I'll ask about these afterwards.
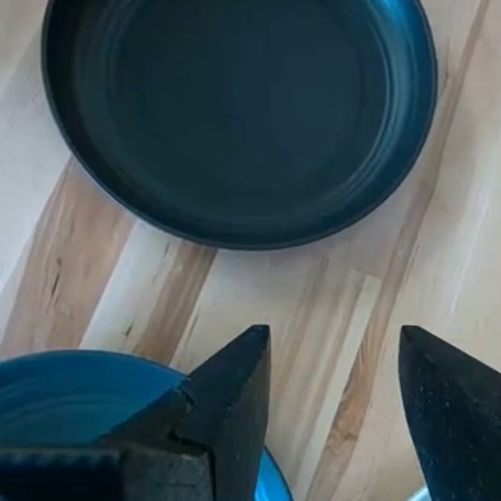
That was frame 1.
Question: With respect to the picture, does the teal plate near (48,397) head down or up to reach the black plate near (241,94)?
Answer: up

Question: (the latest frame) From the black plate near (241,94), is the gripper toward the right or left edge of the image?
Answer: right

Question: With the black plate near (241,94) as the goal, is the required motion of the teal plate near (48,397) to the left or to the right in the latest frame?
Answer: right

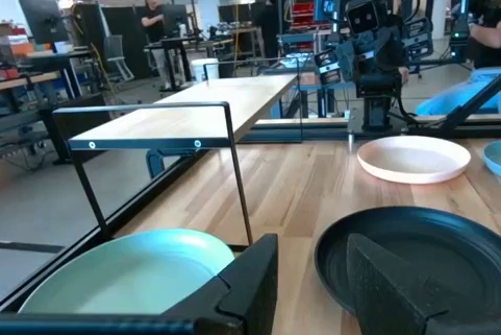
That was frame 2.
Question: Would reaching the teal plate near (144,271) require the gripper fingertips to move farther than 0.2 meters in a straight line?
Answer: yes

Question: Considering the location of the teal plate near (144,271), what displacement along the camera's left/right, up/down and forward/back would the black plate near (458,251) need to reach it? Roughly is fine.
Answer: left: 0.35 meters, down: 0.03 meters, forward: 0.02 meters

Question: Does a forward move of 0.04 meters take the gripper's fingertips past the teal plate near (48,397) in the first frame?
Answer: no

